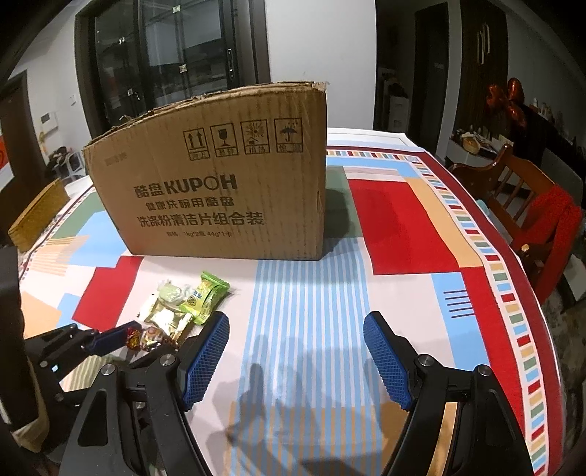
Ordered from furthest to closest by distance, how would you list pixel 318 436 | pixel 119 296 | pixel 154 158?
pixel 119 296 > pixel 154 158 > pixel 318 436

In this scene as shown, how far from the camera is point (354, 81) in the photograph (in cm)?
94.9

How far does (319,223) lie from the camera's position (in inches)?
6.87

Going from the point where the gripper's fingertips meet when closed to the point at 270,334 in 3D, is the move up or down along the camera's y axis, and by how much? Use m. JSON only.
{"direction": "down", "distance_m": 0.026}

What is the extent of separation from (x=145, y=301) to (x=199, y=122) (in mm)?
172

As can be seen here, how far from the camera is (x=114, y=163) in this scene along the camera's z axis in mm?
136

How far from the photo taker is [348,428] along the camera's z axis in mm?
110

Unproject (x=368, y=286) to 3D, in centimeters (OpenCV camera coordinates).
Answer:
(6.2, 3.0, 18.7)

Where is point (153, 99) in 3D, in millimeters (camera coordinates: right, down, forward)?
(-998, -1067, 1065)

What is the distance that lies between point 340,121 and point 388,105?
2231 millimetres

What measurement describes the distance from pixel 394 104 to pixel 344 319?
11.249ft

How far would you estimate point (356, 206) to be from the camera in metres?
0.272

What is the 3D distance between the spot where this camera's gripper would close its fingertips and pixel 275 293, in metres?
0.062

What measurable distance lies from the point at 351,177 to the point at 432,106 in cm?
279.5

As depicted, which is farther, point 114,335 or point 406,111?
point 406,111

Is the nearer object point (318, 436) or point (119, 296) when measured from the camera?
point (318, 436)

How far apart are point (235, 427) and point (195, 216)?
0.166 m

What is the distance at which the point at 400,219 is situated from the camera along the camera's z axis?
0.251m

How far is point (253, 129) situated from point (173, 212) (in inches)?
4.11

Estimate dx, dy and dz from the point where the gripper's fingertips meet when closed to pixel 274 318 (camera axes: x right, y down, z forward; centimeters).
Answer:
(-1.9, 1.6, 4.4)

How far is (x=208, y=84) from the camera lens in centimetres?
239.6

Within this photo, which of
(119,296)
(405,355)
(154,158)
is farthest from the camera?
(119,296)

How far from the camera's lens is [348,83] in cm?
96.3

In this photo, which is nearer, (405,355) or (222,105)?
(405,355)

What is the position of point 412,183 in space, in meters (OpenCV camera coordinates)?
(0.184, -0.109, 0.314)

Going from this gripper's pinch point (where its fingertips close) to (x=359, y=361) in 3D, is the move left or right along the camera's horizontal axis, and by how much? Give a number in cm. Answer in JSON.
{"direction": "right", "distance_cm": 4.4}

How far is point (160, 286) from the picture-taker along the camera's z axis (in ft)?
0.628
